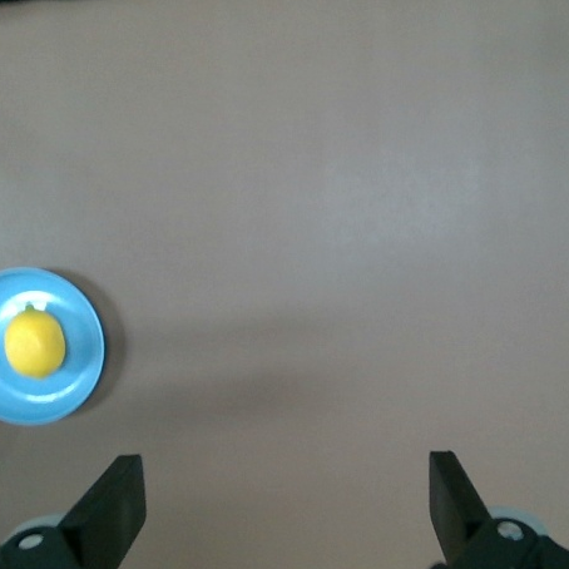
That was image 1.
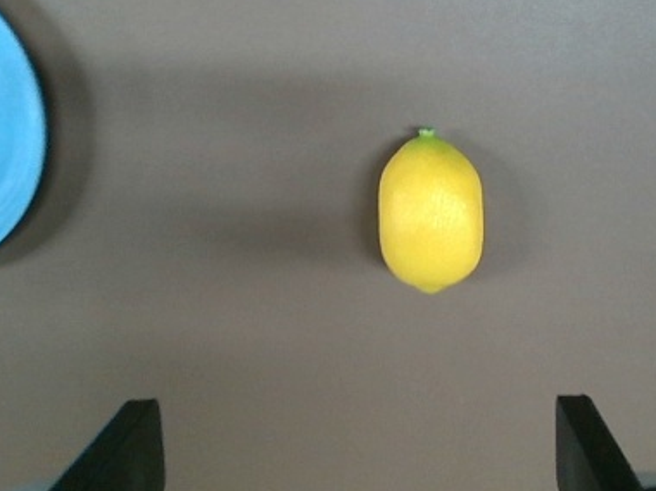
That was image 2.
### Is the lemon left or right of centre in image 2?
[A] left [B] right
[B] right

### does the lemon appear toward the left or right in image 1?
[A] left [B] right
[A] left

